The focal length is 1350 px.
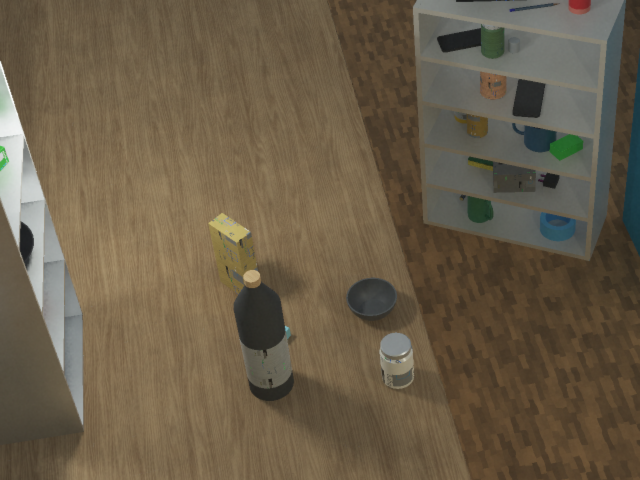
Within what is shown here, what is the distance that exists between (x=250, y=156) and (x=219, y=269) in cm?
39.4

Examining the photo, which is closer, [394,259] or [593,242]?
[394,259]

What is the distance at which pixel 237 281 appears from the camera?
2.784 metres

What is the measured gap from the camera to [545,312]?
3.885 meters

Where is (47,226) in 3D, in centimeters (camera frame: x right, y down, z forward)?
(-52.7, -2.6, 262.2)

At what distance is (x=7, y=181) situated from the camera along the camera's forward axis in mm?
2366

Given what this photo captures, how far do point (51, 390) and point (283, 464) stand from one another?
0.451 m

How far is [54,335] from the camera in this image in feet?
8.379

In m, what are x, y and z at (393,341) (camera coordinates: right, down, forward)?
(0.139, 0.192, 2.561)

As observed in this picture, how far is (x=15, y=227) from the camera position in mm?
2283

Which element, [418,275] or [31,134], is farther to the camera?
[418,275]

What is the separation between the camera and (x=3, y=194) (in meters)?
2.343

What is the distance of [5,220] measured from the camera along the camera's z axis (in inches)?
86.31

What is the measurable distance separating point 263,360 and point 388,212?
566 millimetres

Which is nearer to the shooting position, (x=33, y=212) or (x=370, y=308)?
(x=33, y=212)

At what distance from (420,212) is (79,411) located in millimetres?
1807

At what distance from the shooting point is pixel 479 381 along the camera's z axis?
3.734 meters
